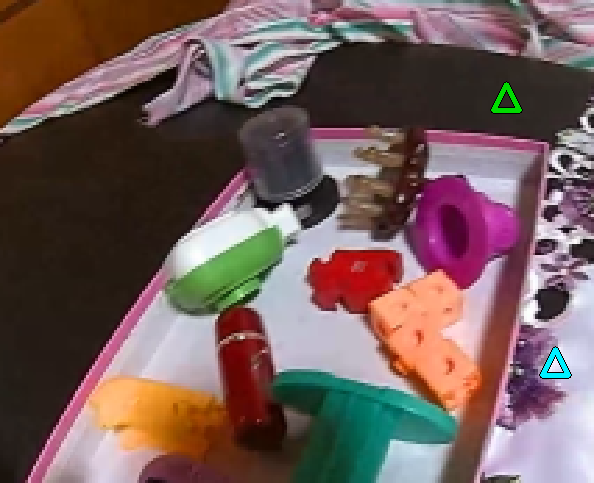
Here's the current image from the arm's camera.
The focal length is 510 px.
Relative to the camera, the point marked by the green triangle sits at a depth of 39.1cm.
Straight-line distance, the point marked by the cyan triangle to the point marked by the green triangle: 26.2cm.
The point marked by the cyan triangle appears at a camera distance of 20.6cm.
